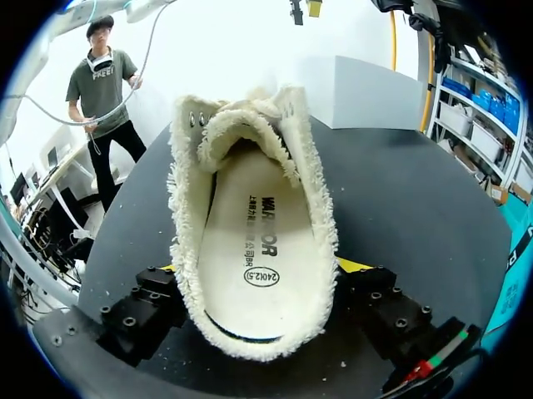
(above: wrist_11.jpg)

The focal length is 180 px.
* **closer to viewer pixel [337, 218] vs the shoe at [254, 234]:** the shoe at [254, 234]
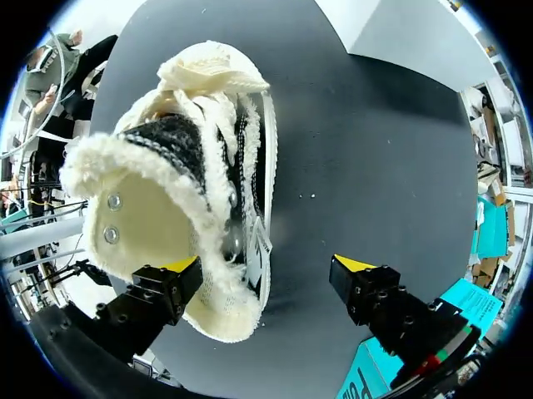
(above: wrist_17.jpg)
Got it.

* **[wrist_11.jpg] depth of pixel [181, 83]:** 1.06 meters
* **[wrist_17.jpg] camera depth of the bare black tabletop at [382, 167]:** 0.15 meters
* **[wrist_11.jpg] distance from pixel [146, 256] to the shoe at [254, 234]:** 0.11 meters
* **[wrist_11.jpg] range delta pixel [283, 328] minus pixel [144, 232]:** -0.08 meters
